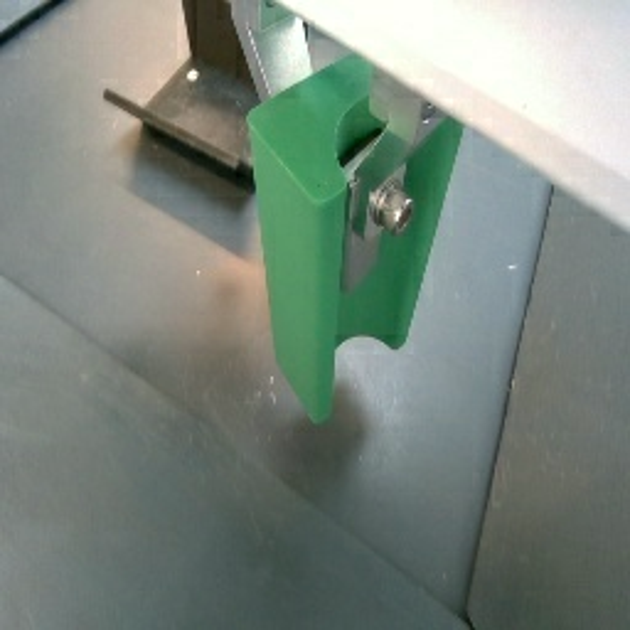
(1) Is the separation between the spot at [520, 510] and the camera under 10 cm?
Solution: No
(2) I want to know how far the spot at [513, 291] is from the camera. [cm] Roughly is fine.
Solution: 27
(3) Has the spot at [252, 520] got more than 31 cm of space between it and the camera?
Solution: No
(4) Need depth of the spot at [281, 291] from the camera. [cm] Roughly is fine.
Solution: 15
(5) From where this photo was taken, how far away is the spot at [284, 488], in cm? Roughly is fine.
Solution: 20
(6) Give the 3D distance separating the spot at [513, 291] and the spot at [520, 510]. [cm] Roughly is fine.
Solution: 12
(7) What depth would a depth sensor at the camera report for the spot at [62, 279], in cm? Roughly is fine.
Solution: 26
